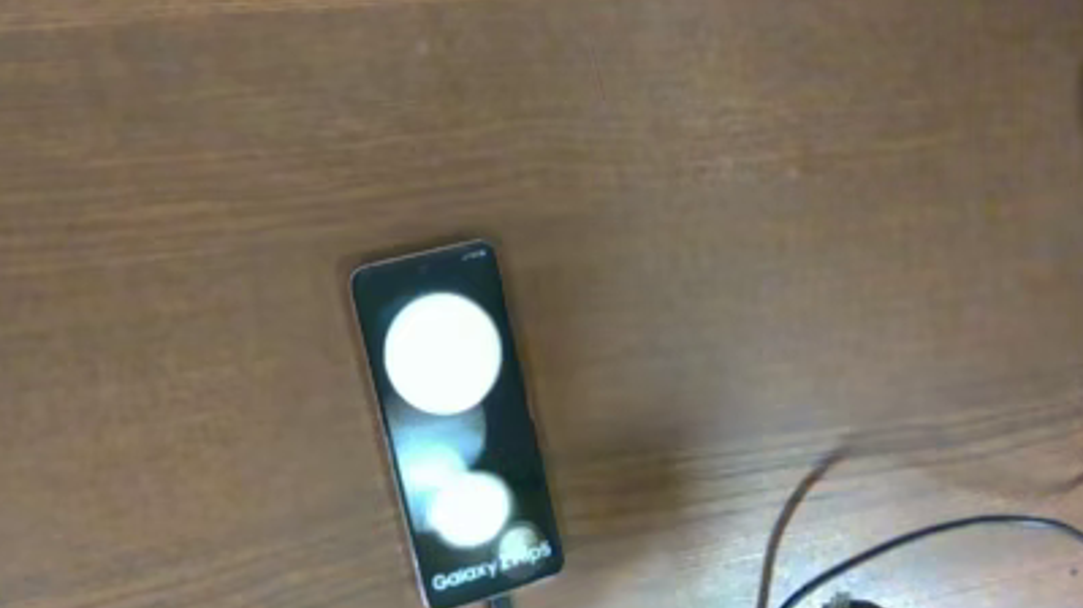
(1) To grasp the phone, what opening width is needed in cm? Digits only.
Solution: 6.9
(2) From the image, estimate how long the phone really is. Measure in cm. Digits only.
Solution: 16.3
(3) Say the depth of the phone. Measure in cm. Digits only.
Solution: 40.8
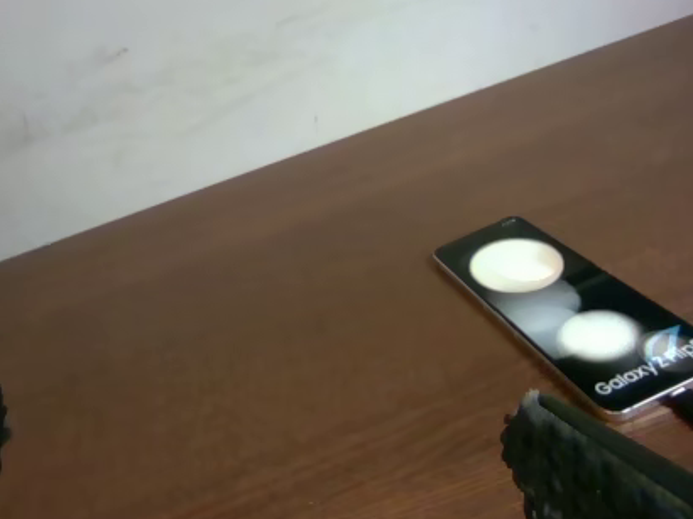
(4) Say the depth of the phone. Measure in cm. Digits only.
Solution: 27.9
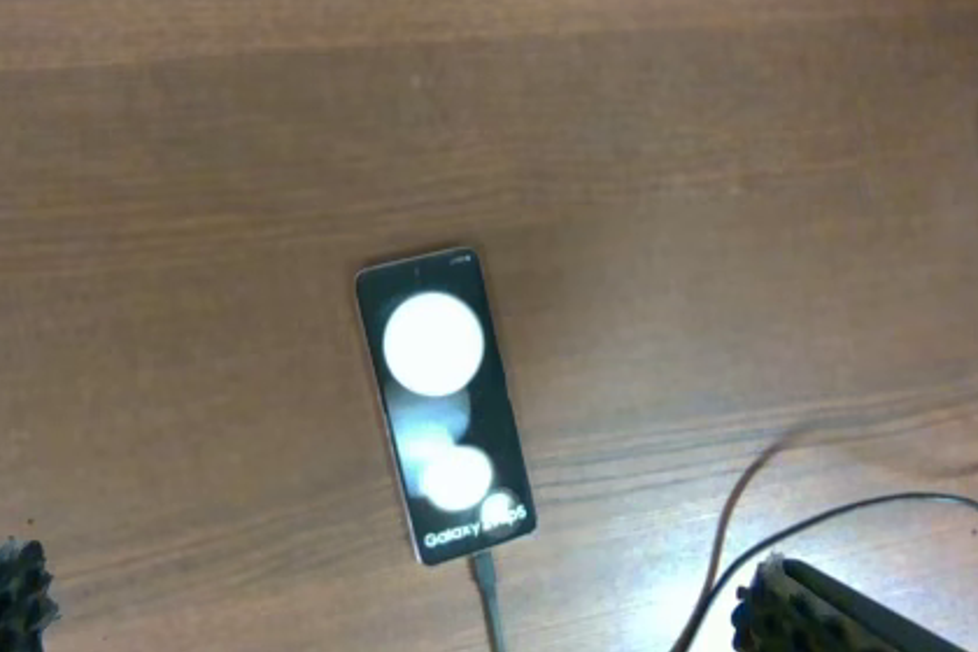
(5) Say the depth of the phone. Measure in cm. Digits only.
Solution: 40.9
